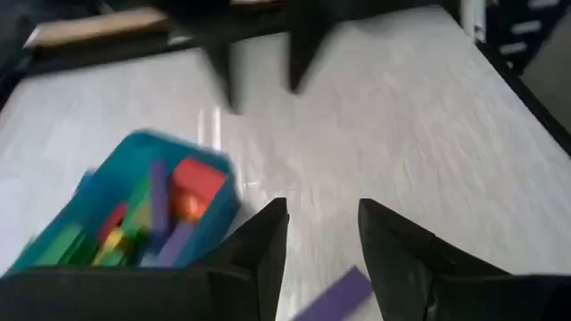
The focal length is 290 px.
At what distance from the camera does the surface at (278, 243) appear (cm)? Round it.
The z-distance from the camera to the surface at (278, 243) is 8 cm.
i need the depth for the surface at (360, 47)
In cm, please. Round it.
The surface at (360, 47) lies at roughly 44 cm from the camera.
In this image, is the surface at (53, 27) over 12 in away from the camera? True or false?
True
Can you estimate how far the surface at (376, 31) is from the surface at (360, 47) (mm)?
Between the surface at (360, 47) and the surface at (376, 31), the distance is 49 mm.
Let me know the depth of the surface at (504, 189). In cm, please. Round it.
From where the picture was taken, the surface at (504, 189) is about 29 cm away.
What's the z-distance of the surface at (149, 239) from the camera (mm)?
The camera is separated from the surface at (149, 239) by 271 mm.
